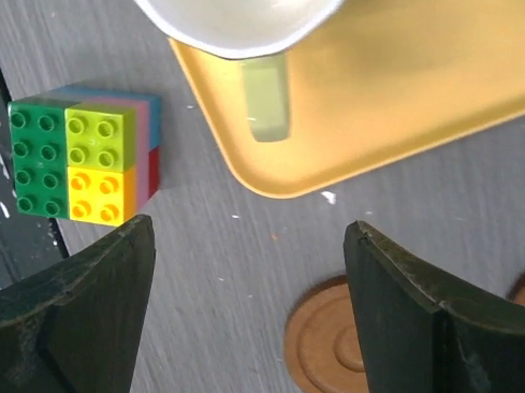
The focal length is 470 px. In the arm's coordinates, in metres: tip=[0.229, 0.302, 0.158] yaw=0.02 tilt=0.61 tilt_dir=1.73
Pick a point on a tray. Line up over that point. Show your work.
Tray: at (451, 48)
Spot straight below the gripper: (274, 138)
Gap right in the picture ≈ 0.099 m
Gap up in the picture ≈ 0.054 m
Picture right, in the arm's axes = (cos(yaw), sin(yaw)) = (cos(0.02), sin(0.02)) = (1.000, 0.020)
Picture up, in the arm's axes = (-sin(yaw), cos(yaw)) = (-0.020, 1.000)
Move = gap right * picture right + gap up * picture up = 0.099 * (1.000, 0.020) + 0.054 * (-0.020, 1.000) = (0.098, 0.056) m
Target = tip + move = (0.229, 0.302) + (0.098, 0.056) = (0.327, 0.358) m
Distance to move = sqrt(0.098^2 + 0.056^2) = 0.113 m
Lined up already (within 0.02 m)? 0.113 >= 0.02, so no
